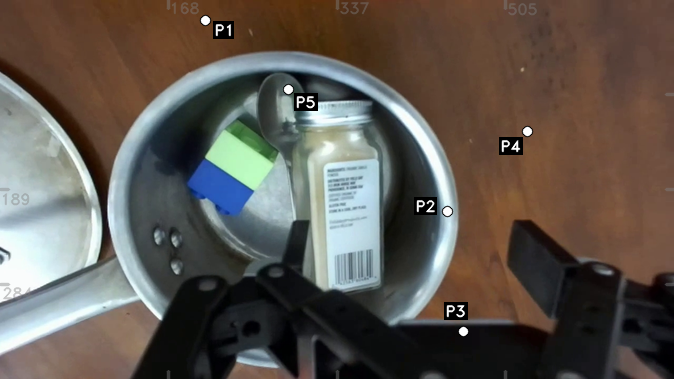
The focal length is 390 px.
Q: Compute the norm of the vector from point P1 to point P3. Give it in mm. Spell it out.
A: two hundred seven millimetres
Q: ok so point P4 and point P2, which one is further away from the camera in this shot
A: point P4
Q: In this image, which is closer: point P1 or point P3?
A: point P3
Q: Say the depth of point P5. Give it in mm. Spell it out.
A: one hundred ninety-three millimetres
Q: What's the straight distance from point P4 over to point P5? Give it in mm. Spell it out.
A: one hundred fifty-seven millimetres
